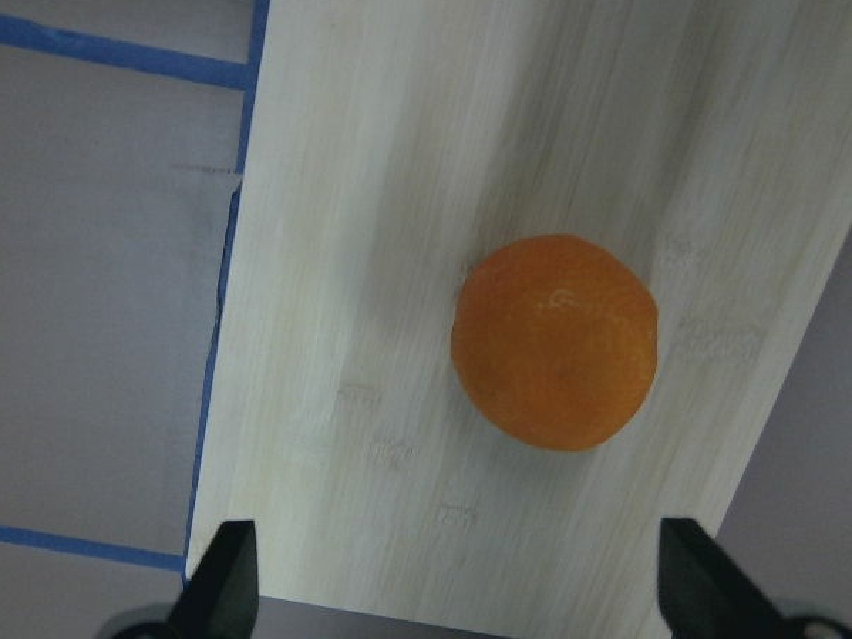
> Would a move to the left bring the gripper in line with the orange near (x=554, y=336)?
no
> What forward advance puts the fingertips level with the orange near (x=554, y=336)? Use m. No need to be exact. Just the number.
0.04
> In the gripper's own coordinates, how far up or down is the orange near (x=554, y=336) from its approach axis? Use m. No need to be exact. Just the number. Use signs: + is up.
0.04
